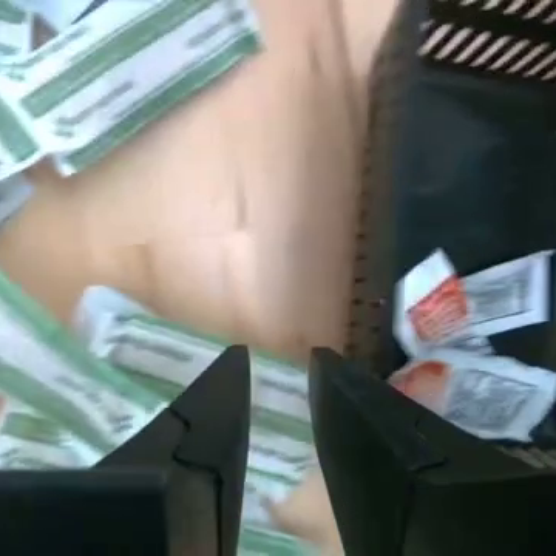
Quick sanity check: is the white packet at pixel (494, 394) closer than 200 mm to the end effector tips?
Yes

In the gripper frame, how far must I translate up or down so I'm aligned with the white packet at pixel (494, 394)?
Down 37 mm

